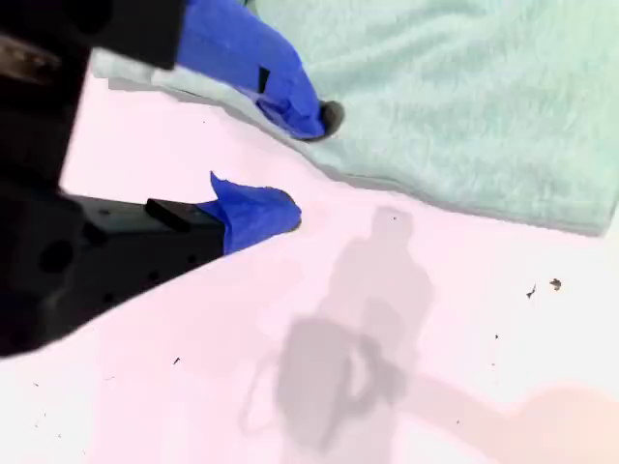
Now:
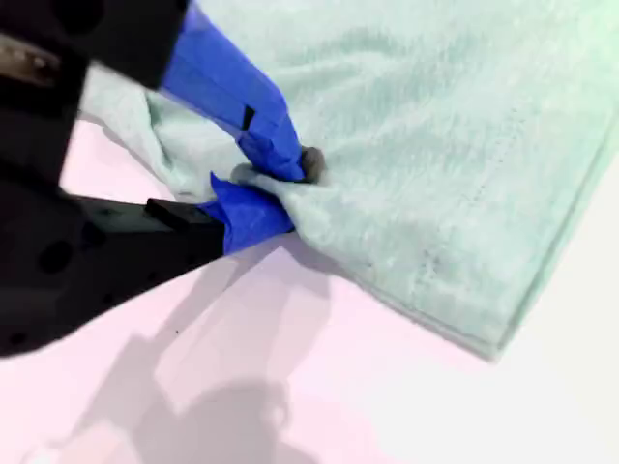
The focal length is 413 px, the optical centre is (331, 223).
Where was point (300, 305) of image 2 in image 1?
[468, 228]
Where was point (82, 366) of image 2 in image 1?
[310, 297]
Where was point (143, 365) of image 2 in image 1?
[356, 290]
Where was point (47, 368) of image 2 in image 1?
[285, 301]
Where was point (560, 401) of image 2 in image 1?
out of view
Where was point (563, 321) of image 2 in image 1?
out of view
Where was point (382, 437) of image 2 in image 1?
[573, 313]
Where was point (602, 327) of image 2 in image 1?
out of view
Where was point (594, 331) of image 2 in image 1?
out of view
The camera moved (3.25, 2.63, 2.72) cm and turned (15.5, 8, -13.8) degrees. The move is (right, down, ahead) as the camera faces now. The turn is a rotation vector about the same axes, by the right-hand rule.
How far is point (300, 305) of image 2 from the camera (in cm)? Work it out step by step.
In image 1: (468, 228)
Lens distortion: too large to triangulate
Depth by eye ~ 13.0 cm
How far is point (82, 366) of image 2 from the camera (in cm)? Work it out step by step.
In image 1: (310, 297)
Lens distortion: too large to triangulate
Depth by eye ~ 13.8 cm
